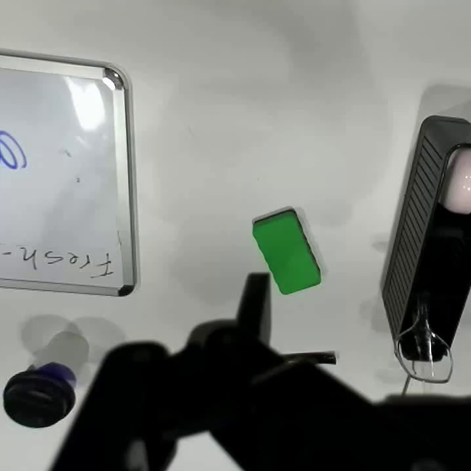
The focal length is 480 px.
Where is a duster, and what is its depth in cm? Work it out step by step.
Pixel: (286, 251)
Edge pixels: (272, 212), (300, 290)
Apparent span = √((300 - 272)² + (290 - 212)²) = 83 px
Real span ≈ 10.7 cm
Distance = focal length × real span / apparent span = 480 × 10.7 / 83 = 61.9 cm
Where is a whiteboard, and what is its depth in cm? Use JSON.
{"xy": [10, 197], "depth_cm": 54.5}
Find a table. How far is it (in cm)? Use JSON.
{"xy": [212, 144], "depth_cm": 53.5}
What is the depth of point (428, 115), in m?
0.53
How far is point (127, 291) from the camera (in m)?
0.61
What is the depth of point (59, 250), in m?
0.58
